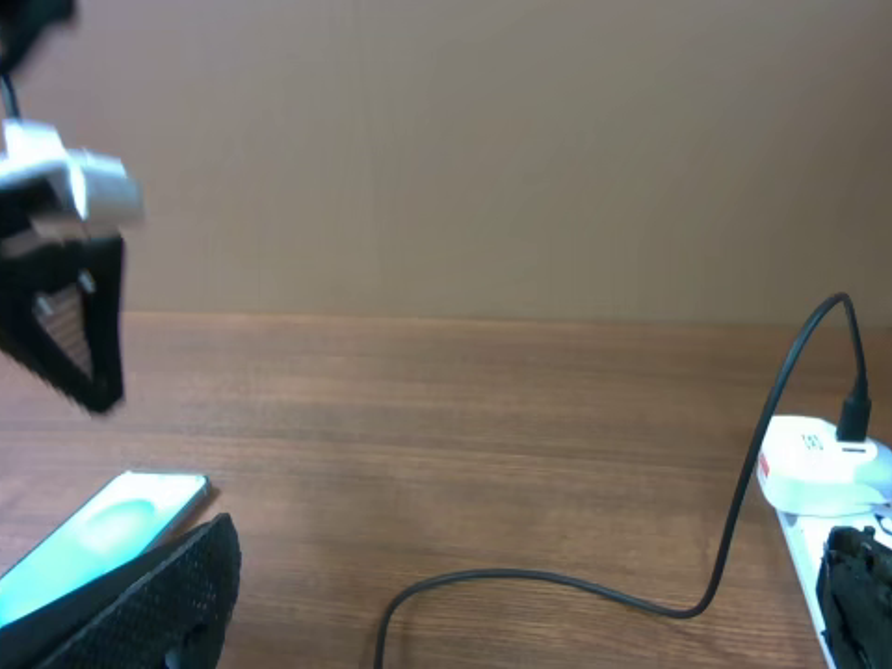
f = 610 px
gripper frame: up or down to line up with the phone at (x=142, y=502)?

The gripper should go down.

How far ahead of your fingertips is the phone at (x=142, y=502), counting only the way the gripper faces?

22 centimeters from the fingertips.

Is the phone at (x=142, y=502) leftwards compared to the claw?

yep

